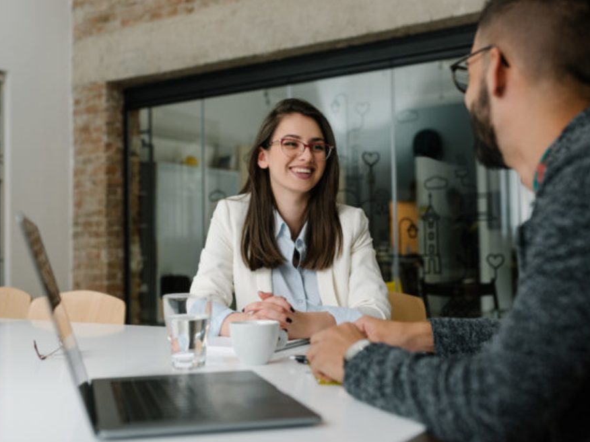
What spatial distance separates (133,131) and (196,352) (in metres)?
3.94

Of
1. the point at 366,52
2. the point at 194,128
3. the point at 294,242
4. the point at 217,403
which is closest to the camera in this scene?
the point at 217,403

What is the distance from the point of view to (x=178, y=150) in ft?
15.4

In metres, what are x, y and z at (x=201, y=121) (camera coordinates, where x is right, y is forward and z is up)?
(-0.69, 4.58, 0.73)

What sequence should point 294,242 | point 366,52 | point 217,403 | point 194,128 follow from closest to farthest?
point 217,403, point 294,242, point 366,52, point 194,128

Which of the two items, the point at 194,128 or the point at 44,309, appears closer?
the point at 44,309

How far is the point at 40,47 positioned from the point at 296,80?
202 cm

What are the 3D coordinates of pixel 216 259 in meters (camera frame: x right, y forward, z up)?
(-0.26, 2.07, -0.13)

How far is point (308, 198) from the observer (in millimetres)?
2199

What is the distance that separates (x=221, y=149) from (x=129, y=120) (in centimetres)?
94

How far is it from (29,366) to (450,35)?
3086 mm

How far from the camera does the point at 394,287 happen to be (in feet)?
12.7

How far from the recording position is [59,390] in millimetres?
1030

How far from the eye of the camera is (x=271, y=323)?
1245mm

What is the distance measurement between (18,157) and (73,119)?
0.61 m

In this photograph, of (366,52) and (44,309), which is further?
(366,52)

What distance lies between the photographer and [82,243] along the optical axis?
15.6 feet

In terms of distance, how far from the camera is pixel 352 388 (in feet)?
3.05

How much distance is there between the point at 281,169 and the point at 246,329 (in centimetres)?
98

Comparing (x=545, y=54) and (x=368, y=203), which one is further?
(x=368, y=203)

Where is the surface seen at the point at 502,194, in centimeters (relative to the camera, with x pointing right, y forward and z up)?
(118, 365, 15)

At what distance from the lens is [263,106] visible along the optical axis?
432 cm

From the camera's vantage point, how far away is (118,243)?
4.76 meters
